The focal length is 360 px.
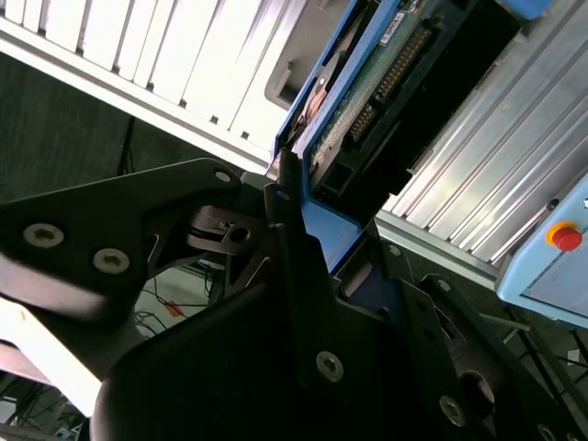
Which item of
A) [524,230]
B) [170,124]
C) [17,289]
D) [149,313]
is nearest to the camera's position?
[17,289]

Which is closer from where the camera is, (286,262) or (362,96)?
(286,262)

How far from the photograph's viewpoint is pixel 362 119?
118 mm

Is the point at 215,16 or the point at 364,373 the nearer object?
the point at 364,373

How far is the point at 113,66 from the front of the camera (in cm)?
40.2

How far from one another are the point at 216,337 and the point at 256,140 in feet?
1.29

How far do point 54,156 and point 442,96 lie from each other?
154.3 centimetres

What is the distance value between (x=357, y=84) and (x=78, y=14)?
382 millimetres

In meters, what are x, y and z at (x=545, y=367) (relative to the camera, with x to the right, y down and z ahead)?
(1.107, 0.652, 1.578)

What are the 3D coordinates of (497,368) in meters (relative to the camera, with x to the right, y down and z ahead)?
(0.054, 0.040, 0.095)

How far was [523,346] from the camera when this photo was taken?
63.69 inches

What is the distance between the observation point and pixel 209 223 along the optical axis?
4.18 inches

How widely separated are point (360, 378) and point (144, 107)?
430mm

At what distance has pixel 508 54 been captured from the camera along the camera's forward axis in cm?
38.7

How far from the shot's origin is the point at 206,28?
379 millimetres

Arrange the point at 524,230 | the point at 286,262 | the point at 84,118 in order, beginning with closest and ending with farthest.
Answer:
the point at 286,262 < the point at 524,230 < the point at 84,118

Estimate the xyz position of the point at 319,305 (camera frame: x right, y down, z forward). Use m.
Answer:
(0.006, 0.019, 0.079)

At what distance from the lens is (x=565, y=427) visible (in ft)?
0.28

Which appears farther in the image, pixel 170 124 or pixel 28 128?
pixel 28 128

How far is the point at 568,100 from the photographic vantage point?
0.41 metres

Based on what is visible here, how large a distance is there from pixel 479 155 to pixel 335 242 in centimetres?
38.8

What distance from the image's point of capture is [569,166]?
453mm

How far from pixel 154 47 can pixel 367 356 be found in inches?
16.20
